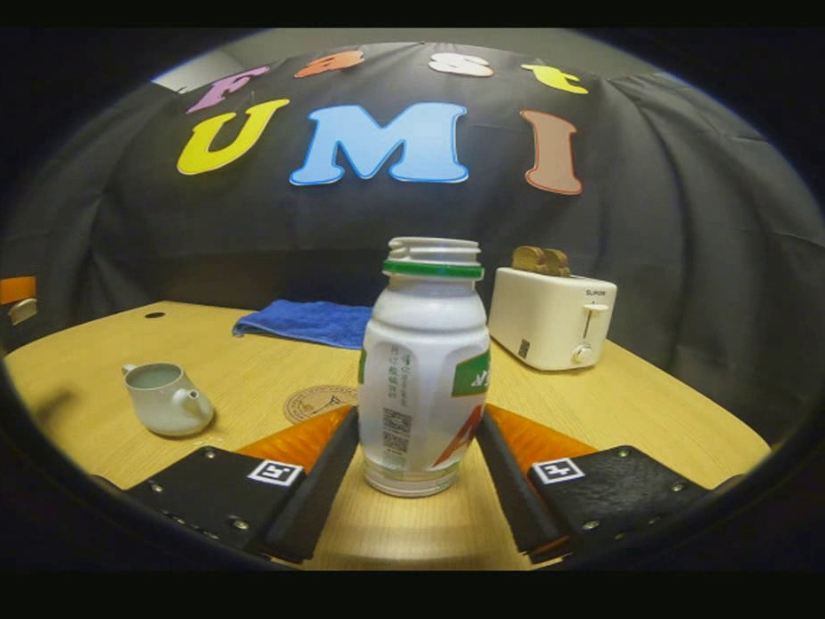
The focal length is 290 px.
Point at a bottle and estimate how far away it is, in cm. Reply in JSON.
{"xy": [423, 360], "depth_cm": 10.3}
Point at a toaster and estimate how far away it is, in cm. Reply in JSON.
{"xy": [573, 311], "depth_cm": 32.5}
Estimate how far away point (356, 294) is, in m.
0.55
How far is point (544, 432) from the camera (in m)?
0.11
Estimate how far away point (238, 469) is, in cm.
6.9
